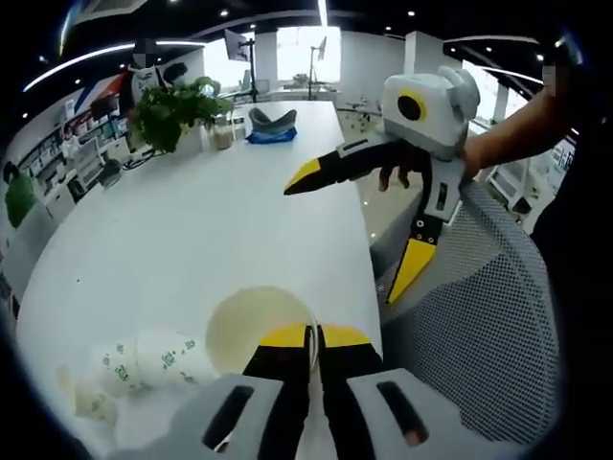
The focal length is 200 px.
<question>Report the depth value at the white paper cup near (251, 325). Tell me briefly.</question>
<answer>Its depth is about 12.4 cm.</answer>
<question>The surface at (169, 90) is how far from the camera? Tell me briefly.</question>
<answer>It's about 42.6 cm away.</answer>
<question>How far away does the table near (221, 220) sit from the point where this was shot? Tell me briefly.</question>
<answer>I'd say 34.5 cm.</answer>
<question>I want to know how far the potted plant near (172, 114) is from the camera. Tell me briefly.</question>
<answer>43.7 cm, roughly.</answer>
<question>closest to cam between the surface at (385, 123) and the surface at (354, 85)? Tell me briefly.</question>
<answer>Closer: the surface at (385, 123)</answer>
